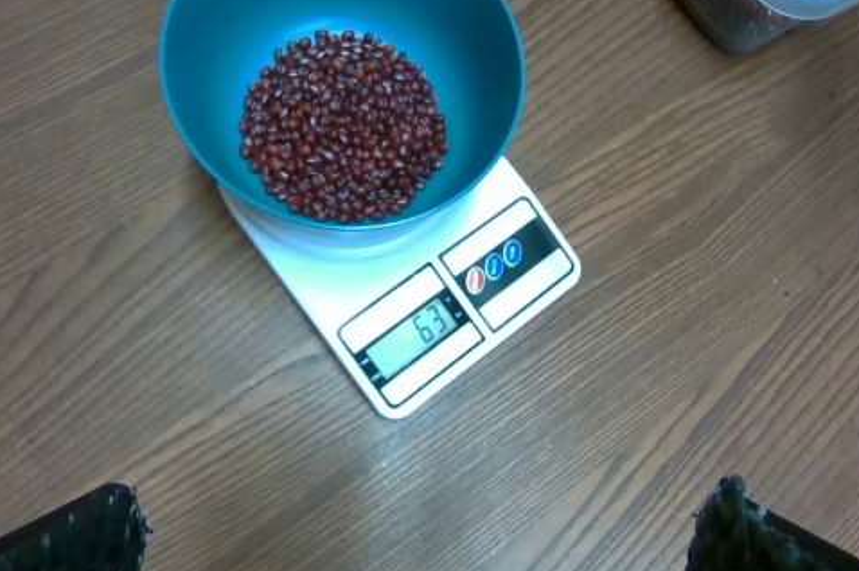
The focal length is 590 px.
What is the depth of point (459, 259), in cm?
33.9
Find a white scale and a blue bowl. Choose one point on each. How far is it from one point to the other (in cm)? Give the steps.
White scale: at (416, 293), depth ≈ 33.1 cm
Blue bowl: at (448, 24), depth ≈ 31.5 cm
Difference in the image plane ≈ 14.7 cm
Depth difference = 33.1 − 31.5 = 1.6 cm
Total distance = √(difference in the image plane² + depth difference²) = √(14.7² + 1.6²) = 14.8 cm
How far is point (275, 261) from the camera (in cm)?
31.9
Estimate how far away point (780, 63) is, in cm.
42.5
